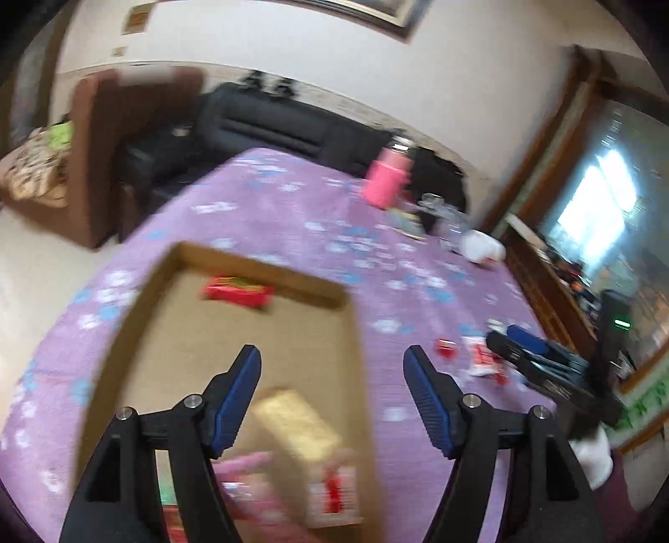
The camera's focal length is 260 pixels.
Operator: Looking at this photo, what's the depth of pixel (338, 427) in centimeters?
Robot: 19.4
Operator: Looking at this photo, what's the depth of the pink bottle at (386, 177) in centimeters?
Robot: 55.3
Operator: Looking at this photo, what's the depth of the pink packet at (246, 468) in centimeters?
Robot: 13.3
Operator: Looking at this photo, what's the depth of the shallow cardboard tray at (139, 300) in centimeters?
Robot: 17.0
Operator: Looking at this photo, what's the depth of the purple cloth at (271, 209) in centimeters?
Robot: 39.1
